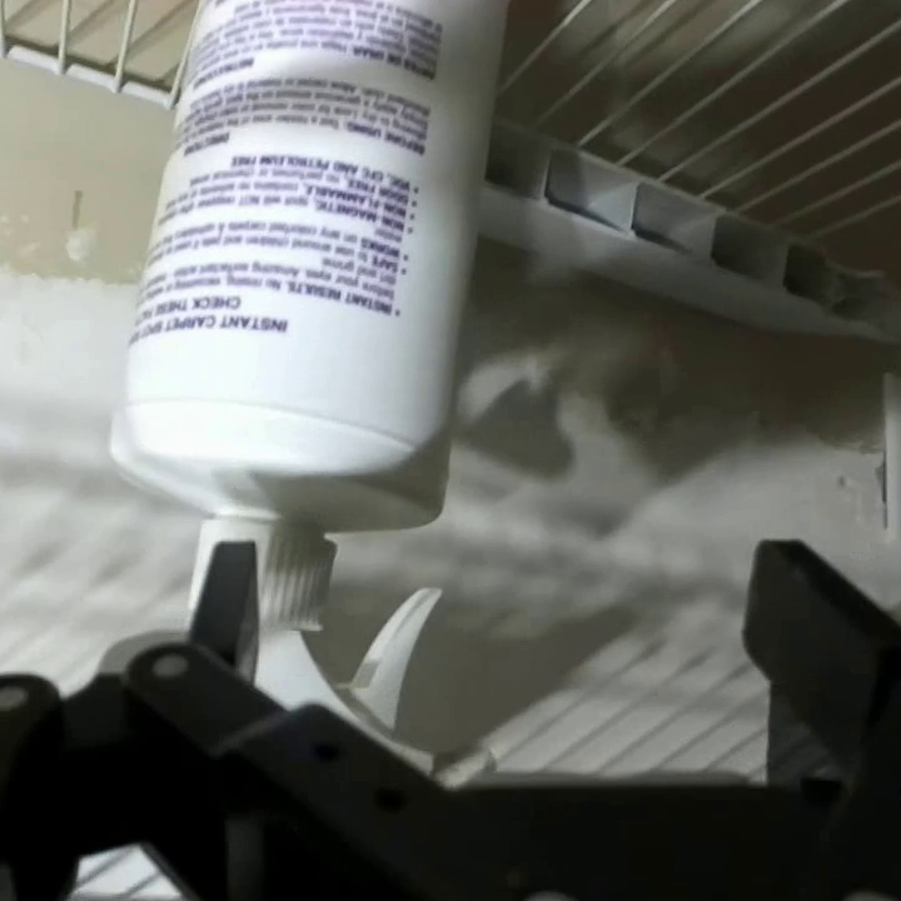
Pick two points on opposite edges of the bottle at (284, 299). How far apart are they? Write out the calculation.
Physical span ≈ 7.2 cm
Opposite edges: (140, 281), (459, 323)
Apparent span = sqrt((459 - 140)^2 + (323 - 281)^2) = 322 px
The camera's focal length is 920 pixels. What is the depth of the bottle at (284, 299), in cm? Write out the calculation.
Distance from the camera = focal length * physical span / apparent span = 920 * 7.2 / 322 = 20.6 cm
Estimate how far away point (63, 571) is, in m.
0.420
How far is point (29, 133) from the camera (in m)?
0.440
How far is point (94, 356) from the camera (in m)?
0.439
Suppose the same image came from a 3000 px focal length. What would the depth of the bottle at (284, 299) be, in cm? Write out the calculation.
Distance from the camera = focal length * physical span / apparent span = 3000 * 7.2 / 322 = 67.1 cm
